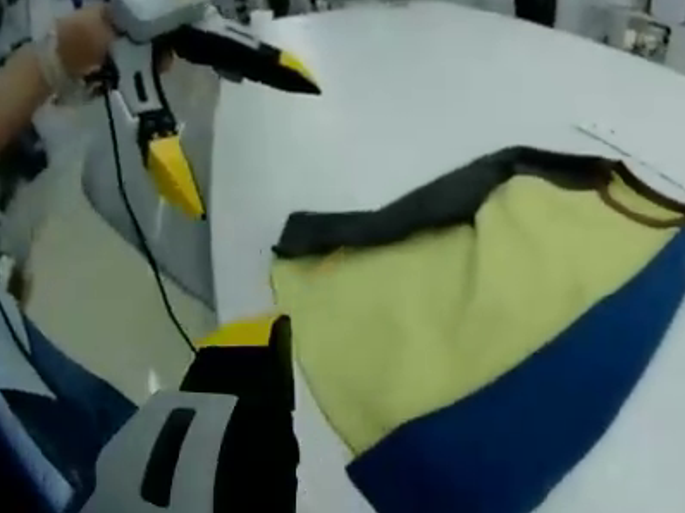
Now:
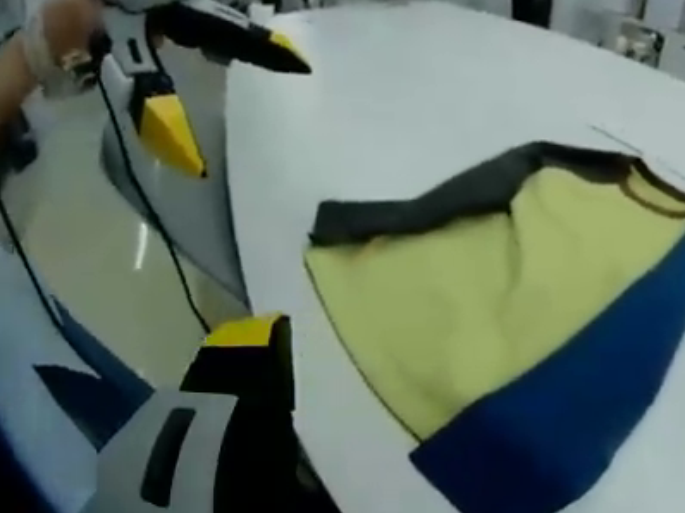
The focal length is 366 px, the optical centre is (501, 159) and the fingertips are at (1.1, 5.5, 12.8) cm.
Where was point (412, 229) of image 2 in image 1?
[372, 242]
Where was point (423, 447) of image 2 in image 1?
[359, 461]
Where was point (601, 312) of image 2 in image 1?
[565, 328]
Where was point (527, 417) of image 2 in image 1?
[474, 435]
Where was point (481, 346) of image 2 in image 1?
[429, 362]
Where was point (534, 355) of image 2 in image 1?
[486, 372]
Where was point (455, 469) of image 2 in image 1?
[389, 484]
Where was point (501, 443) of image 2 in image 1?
[441, 460]
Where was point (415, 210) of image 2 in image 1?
[377, 222]
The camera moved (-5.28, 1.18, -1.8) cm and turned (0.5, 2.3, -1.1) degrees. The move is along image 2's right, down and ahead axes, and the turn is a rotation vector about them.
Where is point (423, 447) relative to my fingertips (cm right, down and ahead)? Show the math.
Match in image 1: (359, 461)
Lens distortion: too large to triangulate
Estimated depth ≈ 17.6 cm
Right of the camera ≈ -5.0 cm
Down from the camera ≈ 18.4 cm
From the fingertips = (right, down, depth) − fingertips = (-5.0, 18.4, 17.6) − (1.1, 5.5, 12.8) = (-6.1, 12.9, 4.8) cm
Between the fingers? no
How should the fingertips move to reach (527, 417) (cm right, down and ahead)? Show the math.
Match in image 1: (474, 435)
Lens distortion: too large to triangulate
Estimated depth ≈ 18.6 cm
Right of the camera ≈ 1.6 cm
Down from the camera ≈ 16.1 cm
From the fingertips = (right, down, depth) − fingertips = (1.6, 16.1, 18.6) − (1.1, 5.5, 12.8) = (0.5, 10.6, 5.8) cm
Between the fingers? no
